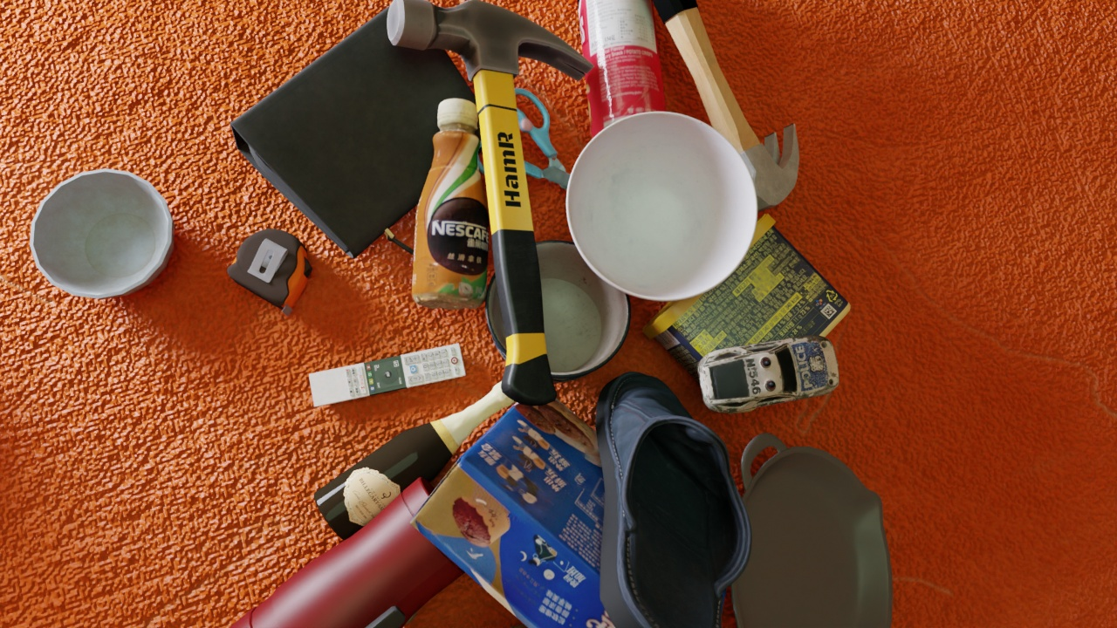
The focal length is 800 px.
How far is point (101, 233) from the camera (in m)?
0.628
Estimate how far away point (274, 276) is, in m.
0.637
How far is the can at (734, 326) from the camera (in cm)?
66.8
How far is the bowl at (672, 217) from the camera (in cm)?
62.9
